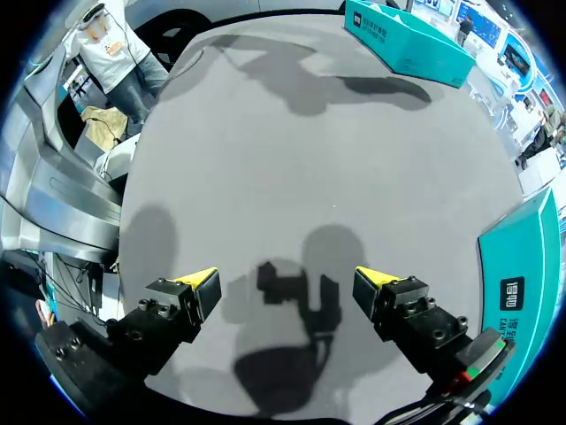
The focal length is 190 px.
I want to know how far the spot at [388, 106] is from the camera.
In this image, the depth of the spot at [388, 106] is roughly 28.0cm.
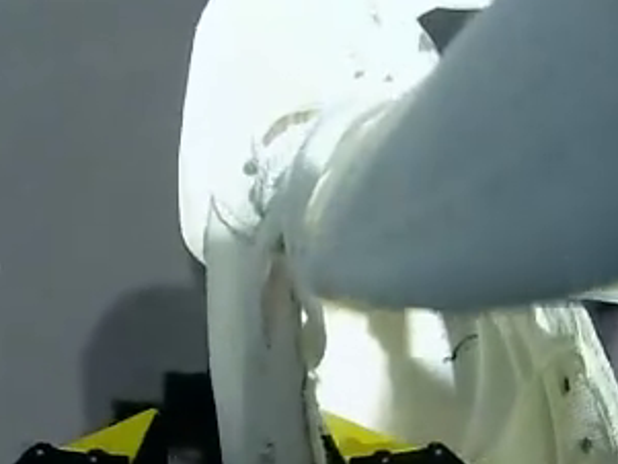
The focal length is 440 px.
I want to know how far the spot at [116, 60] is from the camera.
In this image, the depth of the spot at [116, 60] is roughly 17.7cm.
